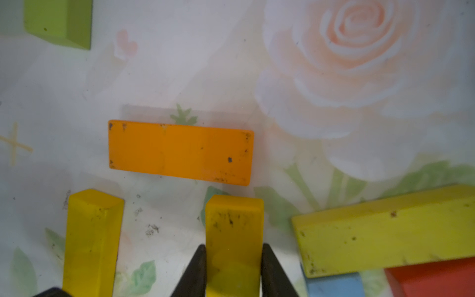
The long yellow block at (92, 239) is on the left or the right of the end effector? Use a full sentence.
Answer:
With the gripper as reference, the long yellow block at (92, 239) sits to the left.
What is the current distance between the fingertips and the short yellow block at (233, 226)? Use a full sentence.
Answer:
The gap from the gripper tips to the short yellow block at (233, 226) is around 2.1 centimetres.
Robot self-check: advance 3 centimetres in gripper direction; still short of the long yellow block at (92, 239)?
Answer:
Nope
Are my fingertips within 15 centimetres of the pale yellow block at (385, 226)?
Answer:
Yep
how much distance between gripper fingers and the flat orange block at (180, 152)
Use a full sentence.
Answer:
Measured at the fingertips, my distance to the flat orange block at (180, 152) is 6.0 centimetres.
